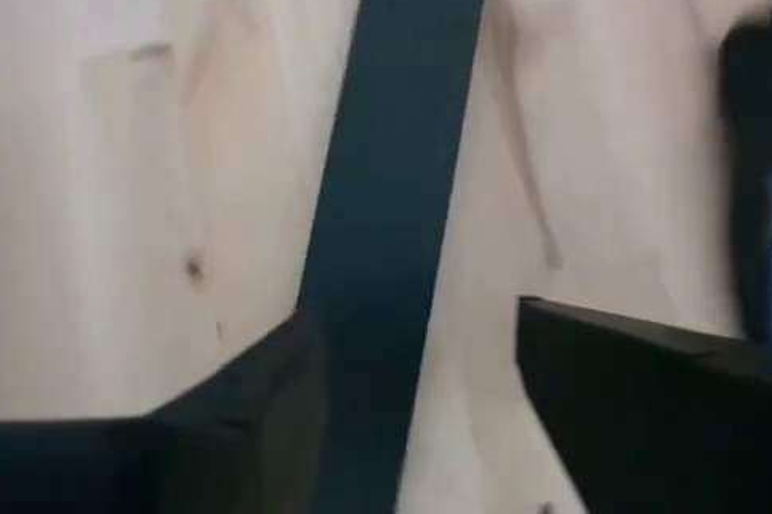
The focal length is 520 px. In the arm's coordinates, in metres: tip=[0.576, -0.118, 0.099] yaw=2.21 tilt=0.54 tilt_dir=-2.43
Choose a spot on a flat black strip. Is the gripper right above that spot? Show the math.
Flat black strip: at (402, 146)
Where the gripper would land: (408, 320)
Error right in the picture ≈ -0.002 m
Error up in the picture ≈ 0.069 m
Picture right, in the arm's axes = (cos(yaw), sin(yaw)) = (cos(2.21), sin(2.21)) = (-0.597, 0.803)
Picture up, in the arm's axes = (-sin(yaw), cos(yaw)) = (-0.803, -0.597)
Move = error right · picture right + error up · picture up = -0.002 · (-0.597, 0.803) + 0.069 · (-0.803, -0.597) = (-0.054, -0.043) m
Target = tip + move = (0.576, -0.118) + (-0.054, -0.043) = (0.522, -0.161) m
Distance to move = √((-0.054)² + (-0.043)²) = 0.069 m
Lined up (within 0.02 m)? 0.069 ≥ 0.02, so no
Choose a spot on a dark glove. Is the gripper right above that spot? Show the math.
Dark glove: at (747, 130)
Where the gripper would land: (408, 320)
Error right in the picture ≈ 0.131 m
Error up in the picture ≈ 0.074 m
Picture right, in the arm's axes = (cos(yaw), sin(yaw)) = (cos(2.21), sin(2.21)) = (-0.597, 0.803)
Picture up, in the arm's axes = (-sin(yaw), cos(yaw)) = (-0.803, -0.597)
Move = error right · picture right + error up · picture up = 0.131 · (-0.597, 0.803) + 0.074 · (-0.803, -0.597) = (-0.138, 0.061) m
Target = tip + move = (0.576, -0.118) + (-0.138, 0.061) = (0.438, -0.057) m
Distance to move = √((-0.138)² + 0.061²) = 0.151 m
Lined up (within 0.02 m)? 0.151 ≥ 0.02, so no
